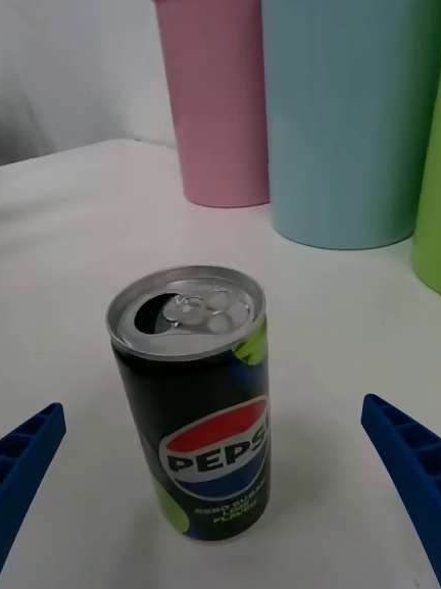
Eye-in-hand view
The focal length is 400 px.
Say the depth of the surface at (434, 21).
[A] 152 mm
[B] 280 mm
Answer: B
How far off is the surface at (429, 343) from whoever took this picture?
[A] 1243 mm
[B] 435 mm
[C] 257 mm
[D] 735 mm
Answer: C
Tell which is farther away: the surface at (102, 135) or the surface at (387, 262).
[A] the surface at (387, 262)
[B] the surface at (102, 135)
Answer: B
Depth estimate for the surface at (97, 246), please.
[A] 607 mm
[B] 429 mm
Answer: B
